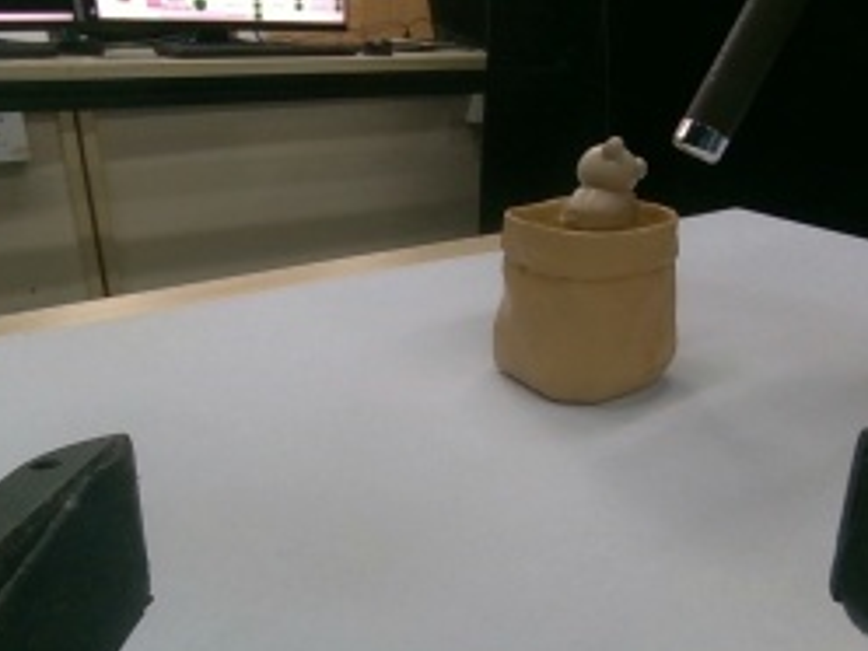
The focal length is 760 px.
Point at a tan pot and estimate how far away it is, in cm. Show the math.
Pixel: (586, 320)
Opposite edges: (506, 299), (674, 305)
Apparent size = √((674 - 506)² + (305 - 299)²) = 168 px
Actual size ≈ 7.4 cm
Distance = focal length × actual size / apparent size = 760 × 7.4 / 168 = 33.5 cm
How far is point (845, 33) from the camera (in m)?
1.013
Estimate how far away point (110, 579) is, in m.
0.079
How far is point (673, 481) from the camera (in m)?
0.285
